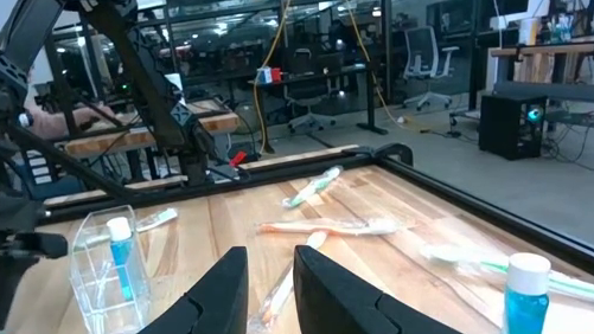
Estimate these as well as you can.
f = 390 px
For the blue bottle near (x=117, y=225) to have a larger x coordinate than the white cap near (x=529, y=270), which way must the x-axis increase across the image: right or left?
left
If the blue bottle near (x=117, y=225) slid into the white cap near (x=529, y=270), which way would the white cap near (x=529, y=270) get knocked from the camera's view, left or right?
right
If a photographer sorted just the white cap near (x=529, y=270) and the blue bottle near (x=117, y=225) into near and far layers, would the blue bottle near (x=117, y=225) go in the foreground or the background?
the background
